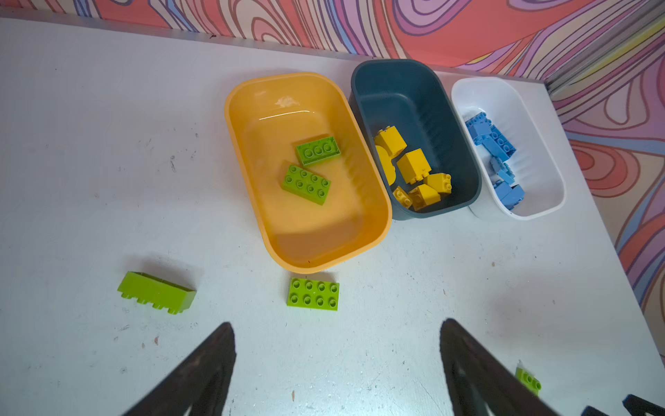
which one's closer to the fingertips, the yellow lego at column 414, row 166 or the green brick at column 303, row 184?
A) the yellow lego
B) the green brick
B) the green brick
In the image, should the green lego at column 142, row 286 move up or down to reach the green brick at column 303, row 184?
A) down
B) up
B) up
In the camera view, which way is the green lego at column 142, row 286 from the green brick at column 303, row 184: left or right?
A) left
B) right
A) left
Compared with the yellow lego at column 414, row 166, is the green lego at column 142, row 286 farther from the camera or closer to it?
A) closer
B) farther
A) closer
